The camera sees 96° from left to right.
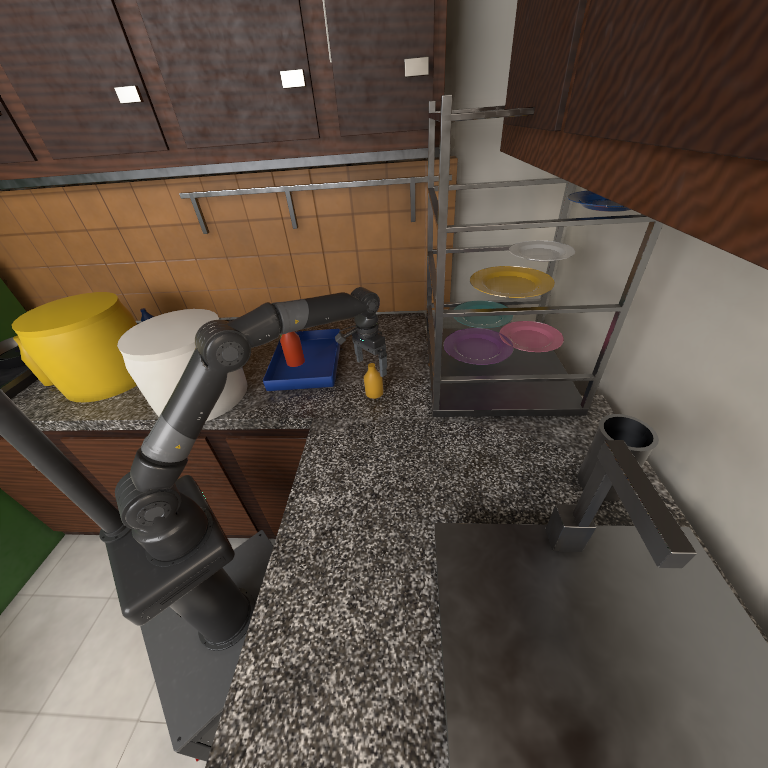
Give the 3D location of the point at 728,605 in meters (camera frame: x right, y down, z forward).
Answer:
(0.619, 0.398, 0.621)

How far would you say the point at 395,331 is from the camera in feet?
5.205

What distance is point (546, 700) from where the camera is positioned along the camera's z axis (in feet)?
1.768

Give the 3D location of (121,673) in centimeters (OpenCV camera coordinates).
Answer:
(-105.8, 116.6, 139.1)

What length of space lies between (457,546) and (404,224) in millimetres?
1244

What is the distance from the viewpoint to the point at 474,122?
130.7 cm

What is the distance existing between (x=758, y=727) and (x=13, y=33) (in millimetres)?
2305

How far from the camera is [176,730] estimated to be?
1028mm

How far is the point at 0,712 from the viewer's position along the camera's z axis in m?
1.321

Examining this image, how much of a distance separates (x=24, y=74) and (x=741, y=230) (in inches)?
71.82

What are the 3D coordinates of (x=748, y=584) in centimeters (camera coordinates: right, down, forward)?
(75.2, 41.3, 71.2)

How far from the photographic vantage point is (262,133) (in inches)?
44.81

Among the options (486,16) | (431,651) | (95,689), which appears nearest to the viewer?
(431,651)

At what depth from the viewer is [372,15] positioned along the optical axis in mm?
957

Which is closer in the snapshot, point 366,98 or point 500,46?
point 366,98

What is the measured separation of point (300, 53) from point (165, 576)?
4.903 ft

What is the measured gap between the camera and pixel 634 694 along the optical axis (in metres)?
0.538

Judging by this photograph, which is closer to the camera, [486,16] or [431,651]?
[431,651]

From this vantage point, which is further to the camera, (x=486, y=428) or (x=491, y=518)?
(x=486, y=428)

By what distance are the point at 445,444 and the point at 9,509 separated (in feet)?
6.863

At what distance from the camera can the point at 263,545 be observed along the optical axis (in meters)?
1.461

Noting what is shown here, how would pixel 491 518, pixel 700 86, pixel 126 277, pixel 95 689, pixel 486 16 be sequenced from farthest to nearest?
pixel 126 277 → pixel 95 689 → pixel 486 16 → pixel 491 518 → pixel 700 86

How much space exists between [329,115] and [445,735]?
1557mm
